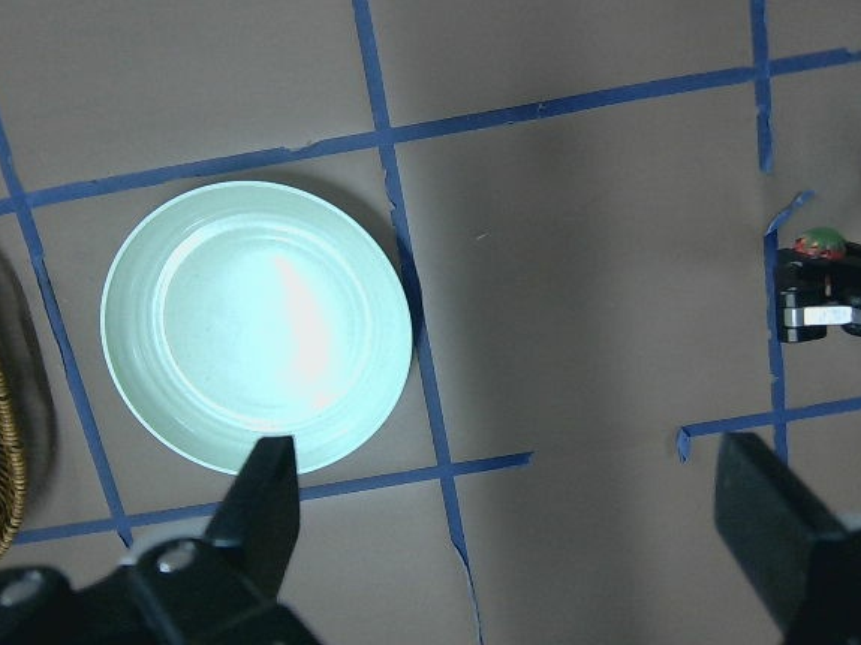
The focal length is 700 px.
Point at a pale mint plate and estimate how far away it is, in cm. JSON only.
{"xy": [255, 316], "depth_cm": 46.4}
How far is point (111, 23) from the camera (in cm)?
42.1
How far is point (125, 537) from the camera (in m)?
0.51
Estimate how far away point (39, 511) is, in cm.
50.3
